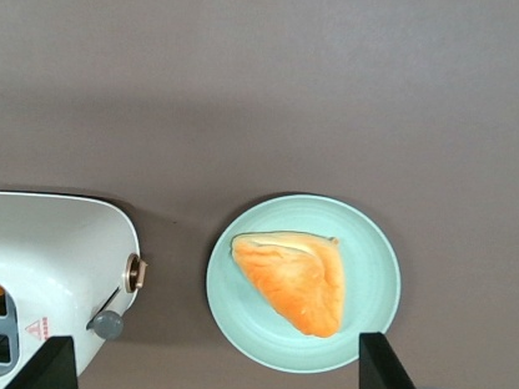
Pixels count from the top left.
How far left/right must the TCP travel to sit in line with the green plate seen at (372,279) (cm)? No need to be exact. Return JSON. Use signs: + is left.
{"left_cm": -13}
How far left/right must the TCP travel to sit in line with the toaster button seen at (109,324) (cm)? No need to be exact. Return JSON. Use signs: + is left.
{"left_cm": 11}
How far left/right must the TCP travel to sit in line with the orange pastry seen at (293,278) (cm)? No need to be exact. Return JSON. Use signs: + is left.
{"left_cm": -5}
how far forward along the tool axis is the green plate seen at (372,279) relative to the finger tips
In cm, please. No need to be exact. Return JSON.
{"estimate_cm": 34}
